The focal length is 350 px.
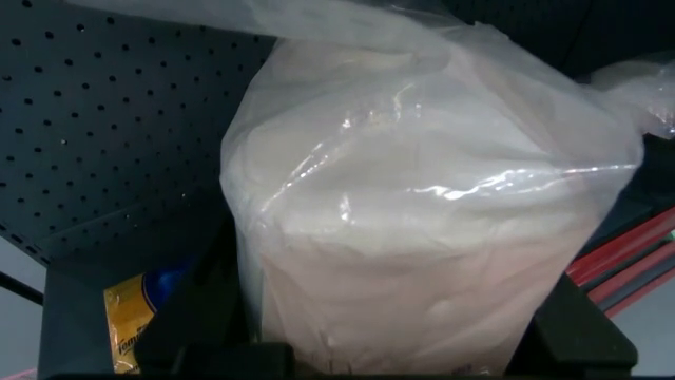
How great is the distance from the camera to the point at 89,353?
358mm

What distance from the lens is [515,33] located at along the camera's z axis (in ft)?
1.776

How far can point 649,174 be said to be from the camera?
1.605 ft

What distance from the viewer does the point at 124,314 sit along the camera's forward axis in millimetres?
328

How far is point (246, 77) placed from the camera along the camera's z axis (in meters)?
0.399
